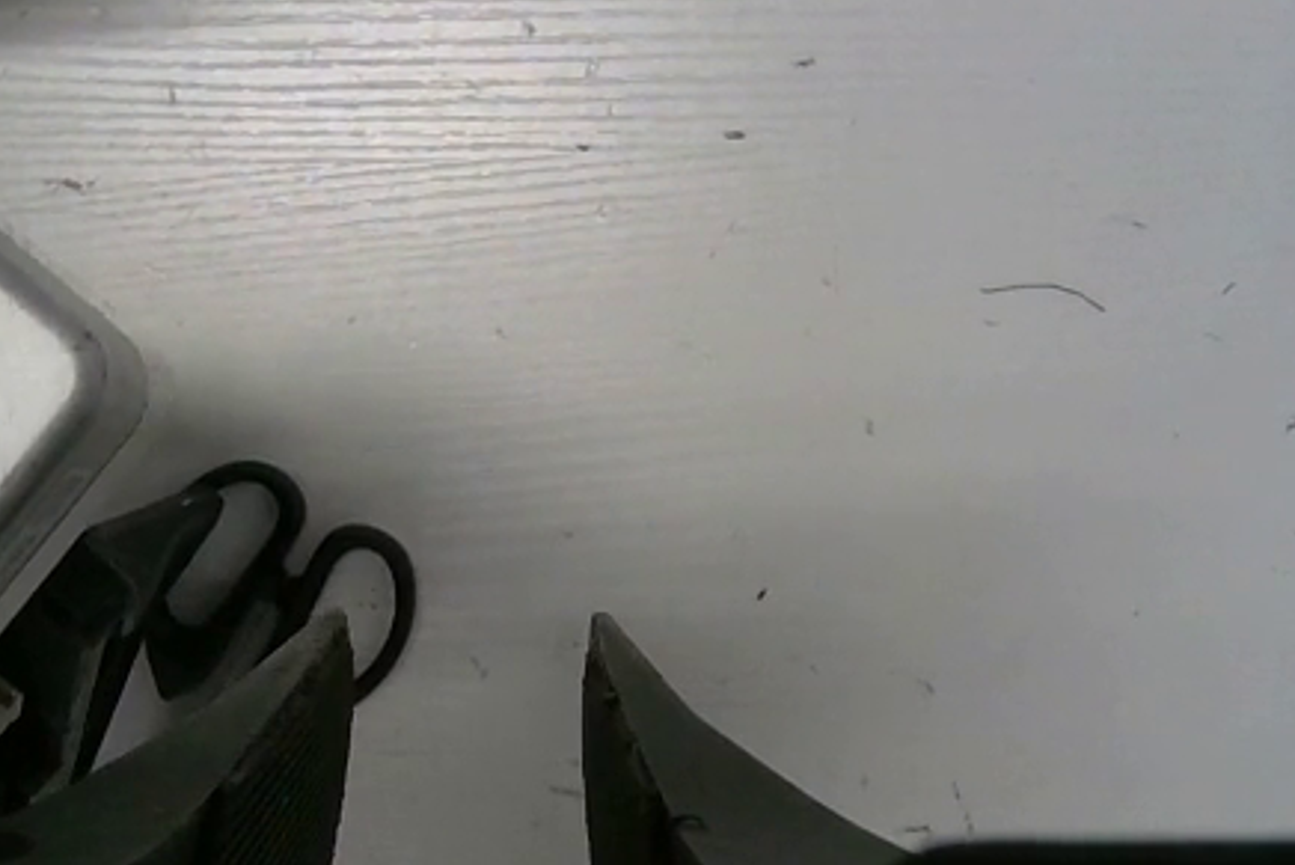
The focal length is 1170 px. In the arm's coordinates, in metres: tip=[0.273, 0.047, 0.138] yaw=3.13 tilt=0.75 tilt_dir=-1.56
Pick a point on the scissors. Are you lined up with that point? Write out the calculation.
Scissors: pixel (200, 658)
Going straight down, the gripper lands at: (498, 510)
Gap right in the picture ≈ -0.071 m
Gap up in the picture ≈ -0.036 m
Picture right, in the arm's axes = (cos(yaw), sin(yaw)) = (cos(3.13), sin(3.13)) = (-1.000, 0.012)
Picture up, in the arm's axes = (-sin(yaw), cos(yaw)) = (-0.012, -1.000)
Move = gap right × picture right + gap up × picture up = -0.071 × (-1.000, 0.012) + (-0.036) × (-0.012, -1.000) = (0.071, 0.035) m
Goal = tip + move = (0.273, 0.047) + (0.071, 0.035) = (0.344, 0.082) m
Length of the move = √(0.071² + 0.035²) = 0.079 m
Lined up (within 0.02 m)? 0.079 ≥ 0.02, so no
